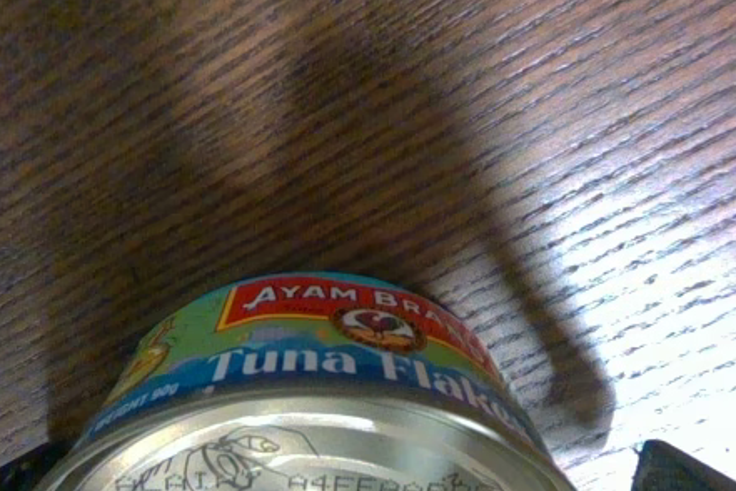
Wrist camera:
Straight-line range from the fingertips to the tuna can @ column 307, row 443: 39 millimeters.
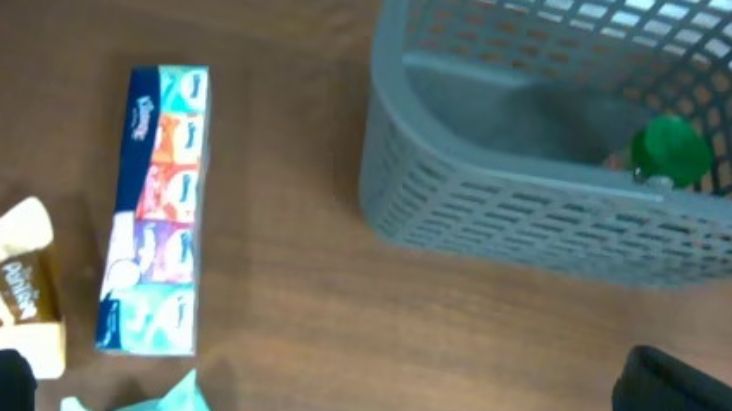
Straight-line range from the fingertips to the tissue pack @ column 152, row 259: 402 millimeters.
